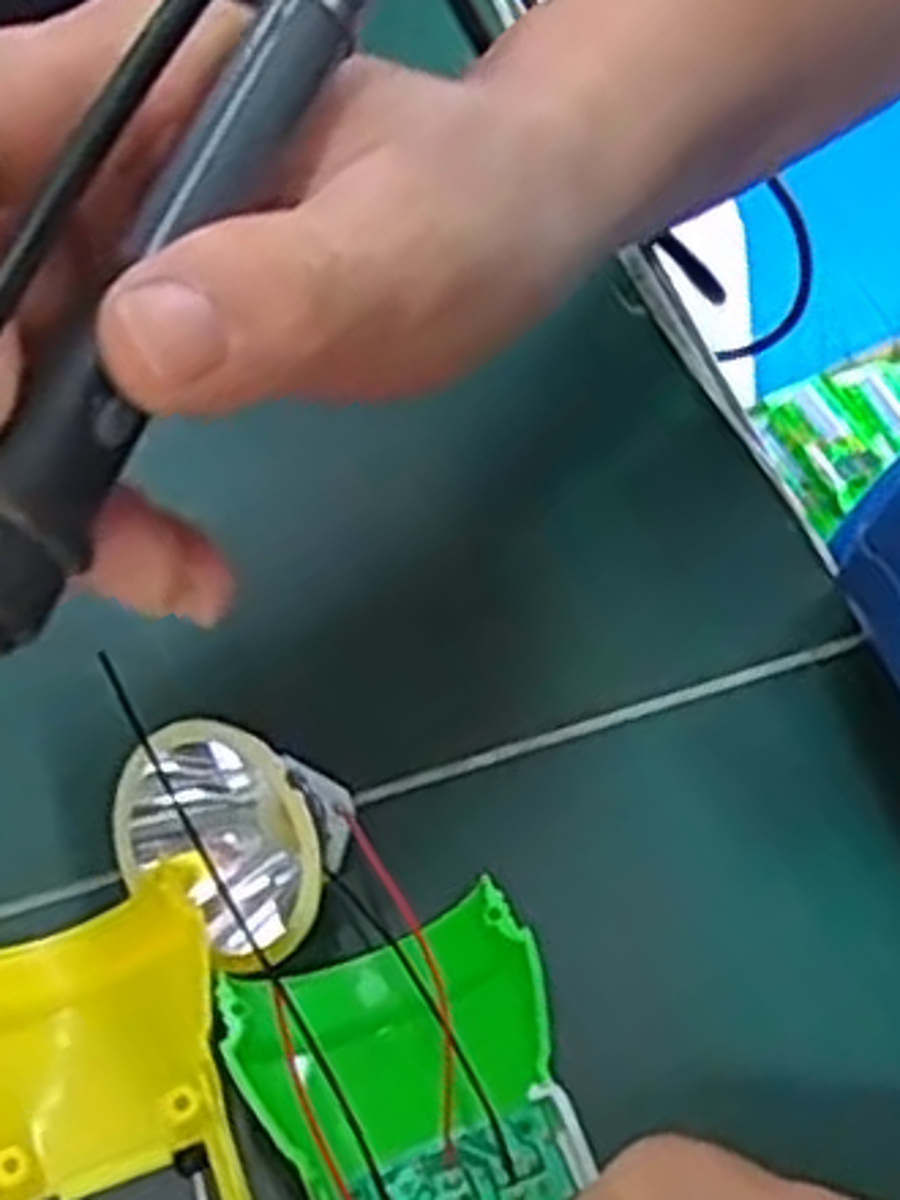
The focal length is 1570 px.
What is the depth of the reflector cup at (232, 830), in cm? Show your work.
Endpoints: (117, 780), (322, 902)
Real span ≈ 4.2 cm
Apparent span = √((322 - 117)² + (902 - 780)²) = 239 px
Distance = focal length × real span / apparent span = 1570 × 4.2 / 239 = 27.6 cm
